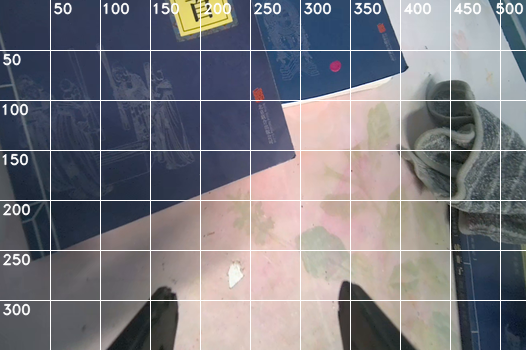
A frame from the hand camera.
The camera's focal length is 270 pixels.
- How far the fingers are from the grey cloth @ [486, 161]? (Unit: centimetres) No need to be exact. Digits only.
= 22
